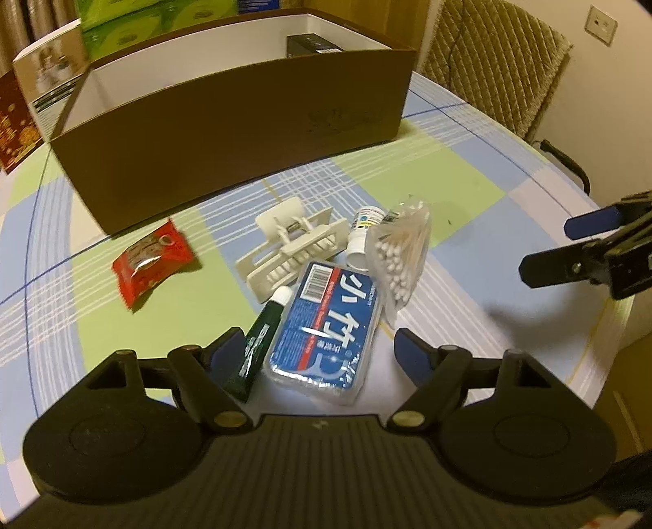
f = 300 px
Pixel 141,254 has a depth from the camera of 204 mm.
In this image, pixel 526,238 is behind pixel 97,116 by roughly 104 mm.
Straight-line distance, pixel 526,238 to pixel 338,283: 213 mm.
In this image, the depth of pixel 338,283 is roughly 189 mm.
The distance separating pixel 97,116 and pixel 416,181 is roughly 293 mm.
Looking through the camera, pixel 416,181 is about 295 mm away.
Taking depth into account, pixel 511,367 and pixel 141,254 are 236 mm apart.
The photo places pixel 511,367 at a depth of 76 mm.
